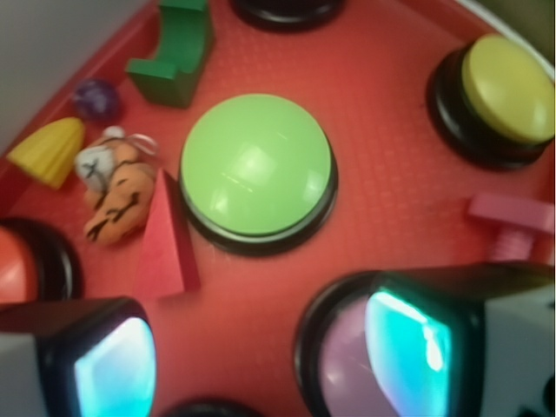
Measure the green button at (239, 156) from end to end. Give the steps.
Real size ≈ 6.9 cm
Edges: (190, 132), (321, 197)
Size in the image = √((321 - 190)² + (197 - 132)²) = 146 px
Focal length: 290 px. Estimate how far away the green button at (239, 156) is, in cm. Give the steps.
Depth = focal length × real size / size in the image = 290 × 6.9 / 146 = 13.7 cm
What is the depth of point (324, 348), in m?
0.118
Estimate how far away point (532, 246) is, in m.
0.142
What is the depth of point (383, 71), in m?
0.181
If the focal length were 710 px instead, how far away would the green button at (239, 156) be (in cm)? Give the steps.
Depth = focal length × real size / size in the image = 710 × 6.9 / 146 = 33.6 cm
